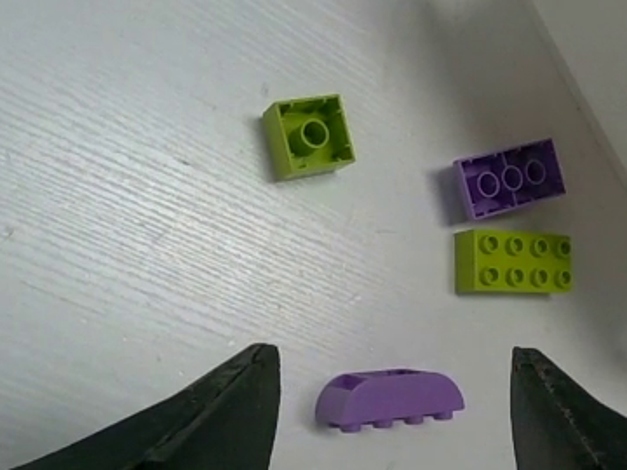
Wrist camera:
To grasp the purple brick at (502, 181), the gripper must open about 0.030 meters.
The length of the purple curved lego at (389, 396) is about 0.067 meters.
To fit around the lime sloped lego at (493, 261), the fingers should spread 0.031 meters.
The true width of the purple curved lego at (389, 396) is 0.025 meters.
